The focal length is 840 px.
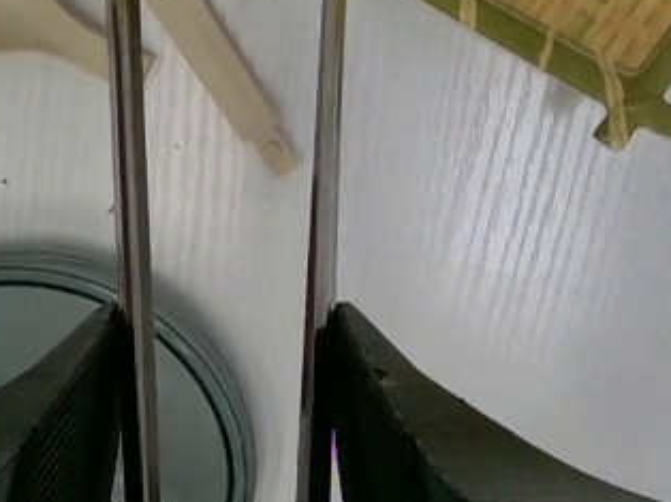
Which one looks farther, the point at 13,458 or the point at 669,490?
the point at 669,490

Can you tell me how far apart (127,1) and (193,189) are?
0.198 ft

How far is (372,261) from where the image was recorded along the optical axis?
26.6cm

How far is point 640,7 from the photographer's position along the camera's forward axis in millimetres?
227

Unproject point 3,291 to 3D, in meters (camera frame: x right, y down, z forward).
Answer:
(-0.105, 0.013, 0.256)

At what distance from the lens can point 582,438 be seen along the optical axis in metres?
0.285

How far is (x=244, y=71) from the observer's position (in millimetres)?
244

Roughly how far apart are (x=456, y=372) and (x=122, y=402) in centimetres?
16.9

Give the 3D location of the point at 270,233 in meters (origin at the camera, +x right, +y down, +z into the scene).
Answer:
(-0.021, -0.006, 0.263)

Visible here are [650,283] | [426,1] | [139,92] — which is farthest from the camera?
[650,283]

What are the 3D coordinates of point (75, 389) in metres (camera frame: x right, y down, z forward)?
(-0.031, 0.017, 0.098)

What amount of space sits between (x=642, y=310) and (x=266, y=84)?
13.5cm

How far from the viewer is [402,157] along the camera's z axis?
25.5 cm

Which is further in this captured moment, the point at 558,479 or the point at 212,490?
the point at 212,490

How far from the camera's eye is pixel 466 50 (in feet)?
0.803

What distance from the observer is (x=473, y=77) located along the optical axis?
247 mm

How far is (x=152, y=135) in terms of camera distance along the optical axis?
25.3 centimetres

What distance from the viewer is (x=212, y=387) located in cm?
26.9

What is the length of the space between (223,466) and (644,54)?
17.8 centimetres

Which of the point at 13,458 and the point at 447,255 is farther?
the point at 447,255

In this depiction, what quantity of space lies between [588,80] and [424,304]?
8.6 cm

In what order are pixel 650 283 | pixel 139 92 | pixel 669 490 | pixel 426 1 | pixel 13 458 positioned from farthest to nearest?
pixel 669 490 > pixel 650 283 > pixel 139 92 > pixel 426 1 > pixel 13 458

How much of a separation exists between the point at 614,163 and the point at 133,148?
14.5 centimetres
